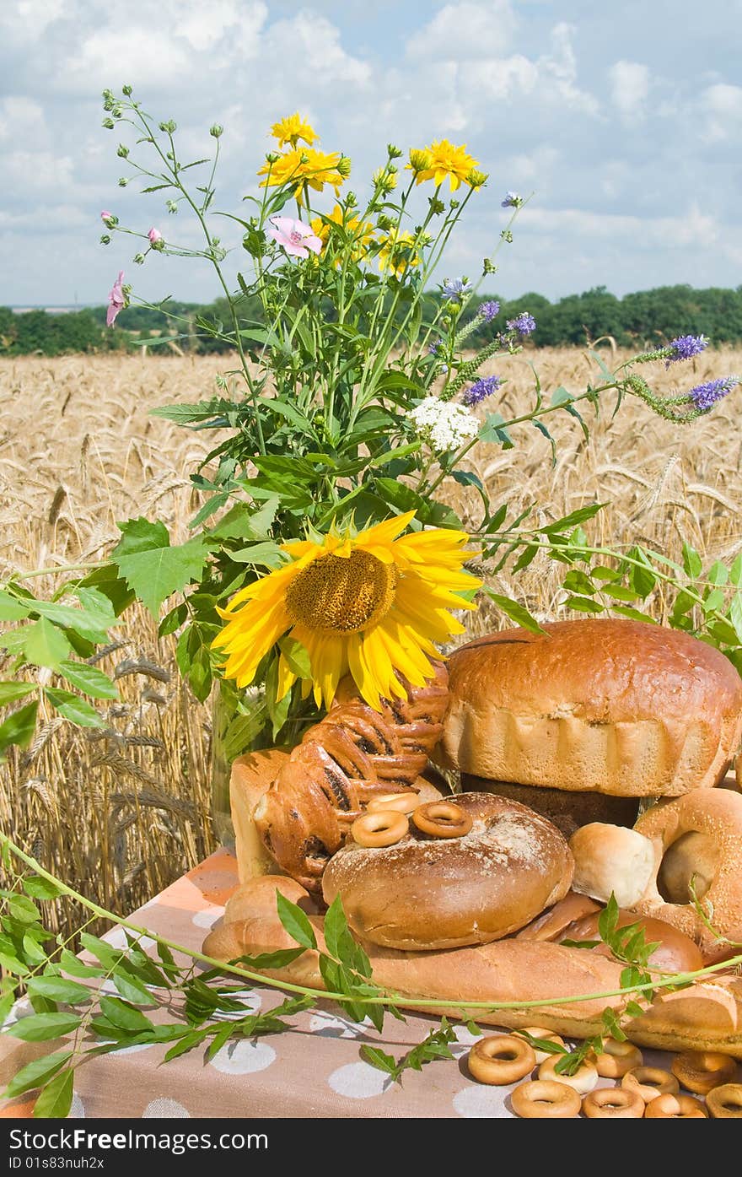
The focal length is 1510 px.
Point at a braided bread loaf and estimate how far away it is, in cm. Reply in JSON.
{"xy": [347, 772], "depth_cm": 140.0}
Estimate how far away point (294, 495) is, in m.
1.384
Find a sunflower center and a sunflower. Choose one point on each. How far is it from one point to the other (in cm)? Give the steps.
Sunflower center: at (342, 592), depth ≈ 135.9 cm
Sunflower: at (352, 610), depth ≈ 137.2 cm
Difference across the image ≈ 1.8 cm
Depth difference = 137.2 - 135.9 = 1.3 cm
Straight-line distance = sqrt(difference across the image^2 + depth difference^2) = sqrt(1.8^2 + 1.3^2) = 2.2 cm
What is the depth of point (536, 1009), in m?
1.244
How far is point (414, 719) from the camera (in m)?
1.444
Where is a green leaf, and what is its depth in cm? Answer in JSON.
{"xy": [157, 562], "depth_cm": 132.6}
